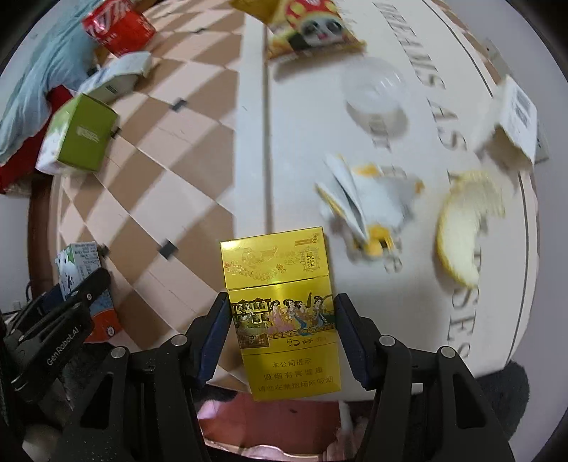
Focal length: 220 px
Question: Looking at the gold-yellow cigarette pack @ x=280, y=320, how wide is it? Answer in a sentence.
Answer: In reality, the gold-yellow cigarette pack @ x=280, y=320 is 5.4 centimetres wide.

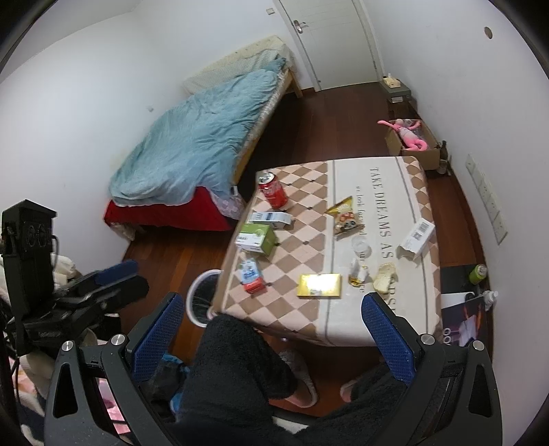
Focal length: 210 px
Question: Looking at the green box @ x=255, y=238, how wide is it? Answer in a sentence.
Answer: In reality, the green box @ x=255, y=238 is 11.2 centimetres wide.

